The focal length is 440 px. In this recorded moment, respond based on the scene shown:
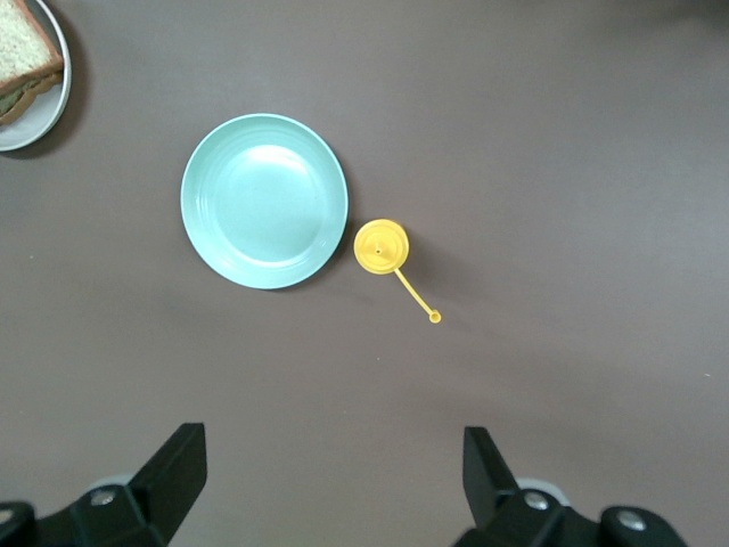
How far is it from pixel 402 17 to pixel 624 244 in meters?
0.355

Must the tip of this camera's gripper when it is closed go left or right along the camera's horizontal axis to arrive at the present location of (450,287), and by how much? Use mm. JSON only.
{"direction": "right", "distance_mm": 109}

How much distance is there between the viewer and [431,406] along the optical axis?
544 mm

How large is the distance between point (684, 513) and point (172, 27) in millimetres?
842

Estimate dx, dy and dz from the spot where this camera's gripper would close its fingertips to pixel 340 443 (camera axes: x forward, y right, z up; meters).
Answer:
(0.401, -0.024, -0.157)

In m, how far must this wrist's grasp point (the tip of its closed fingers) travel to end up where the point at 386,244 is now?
0.226

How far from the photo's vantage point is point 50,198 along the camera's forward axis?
564mm

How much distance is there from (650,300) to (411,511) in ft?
1.277

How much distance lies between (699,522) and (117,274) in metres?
0.782

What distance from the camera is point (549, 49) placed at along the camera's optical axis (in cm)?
47.4

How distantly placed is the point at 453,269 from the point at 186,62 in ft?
1.318

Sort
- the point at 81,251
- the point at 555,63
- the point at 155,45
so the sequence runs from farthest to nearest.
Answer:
the point at 81,251
the point at 155,45
the point at 555,63

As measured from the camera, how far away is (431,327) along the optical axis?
1.738 feet

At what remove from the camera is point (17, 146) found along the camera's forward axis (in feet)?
1.763

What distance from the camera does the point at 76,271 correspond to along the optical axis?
0.574 metres

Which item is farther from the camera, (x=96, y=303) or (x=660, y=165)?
(x=96, y=303)

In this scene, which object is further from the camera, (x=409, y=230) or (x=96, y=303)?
(x=96, y=303)

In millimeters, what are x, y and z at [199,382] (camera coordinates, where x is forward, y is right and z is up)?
(576, -219, -140)

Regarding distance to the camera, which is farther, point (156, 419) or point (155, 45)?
point (156, 419)

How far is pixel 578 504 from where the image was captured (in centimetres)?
53.9

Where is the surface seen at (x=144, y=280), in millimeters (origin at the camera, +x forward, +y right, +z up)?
(565, -288, -7)

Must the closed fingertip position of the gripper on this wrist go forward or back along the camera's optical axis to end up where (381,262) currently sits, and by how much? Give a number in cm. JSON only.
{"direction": "forward", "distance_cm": 21.1}

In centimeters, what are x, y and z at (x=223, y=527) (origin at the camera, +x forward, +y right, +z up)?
(60.2, -19.8, -34.7)

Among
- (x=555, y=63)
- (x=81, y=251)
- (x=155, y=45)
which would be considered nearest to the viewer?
(x=555, y=63)

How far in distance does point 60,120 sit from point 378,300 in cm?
45.8

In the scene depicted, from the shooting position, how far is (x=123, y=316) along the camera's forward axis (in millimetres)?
575

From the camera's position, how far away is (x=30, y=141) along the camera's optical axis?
0.536 metres
